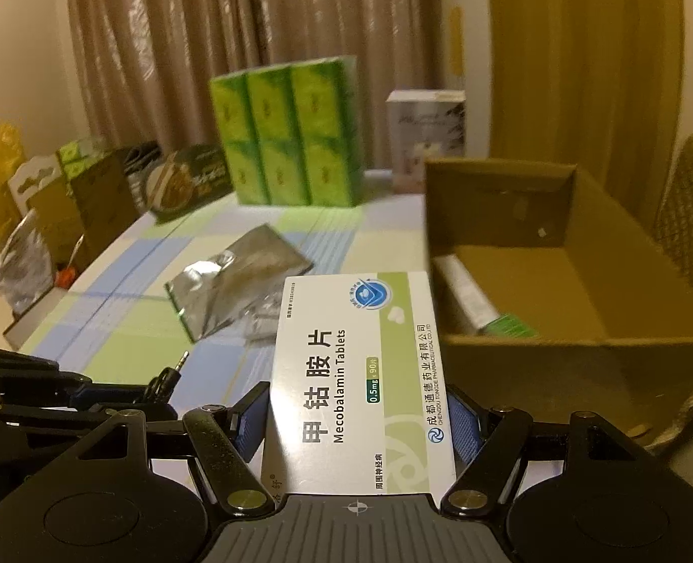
Operator: Which is further into the scene, the spot at (x=597, y=389) or the tablet box @ (x=358, y=380)?
1. the tablet box @ (x=358, y=380) 2. the spot at (x=597, y=389)
Robot: 2
Operator: Tell me the distance from the viewpoint to the spot at (x=279, y=137).
1. 43 cm 2. 61 cm
Robot: 2
Operator: Which of the spot at (x=517, y=347) and the spot at (x=92, y=53) is at the front, depth-wise?
1. the spot at (x=92, y=53) 2. the spot at (x=517, y=347)
Robot: 2
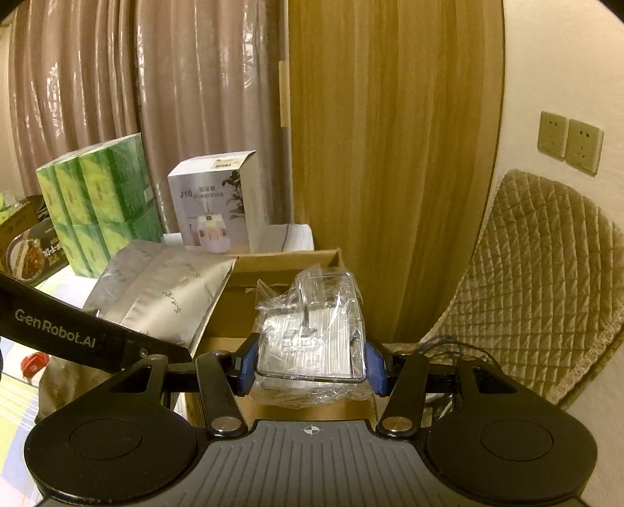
Operator: Which is further into the scene, the spot at (x=135, y=84) or the silver pouch @ (x=164, y=296)?
1. the silver pouch @ (x=164, y=296) 2. the spot at (x=135, y=84)
Robot: 2
Operator: Tell me the distance from the viewpoint to the spot at (x=502, y=417).
1. 4 cm 2. 5 cm
Robot: 2
Operator: Which of the spot at (x=129, y=227) and the spot at (x=103, y=278) is at the front, depth-wise?
1. the spot at (x=129, y=227) 2. the spot at (x=103, y=278)
Robot: 2
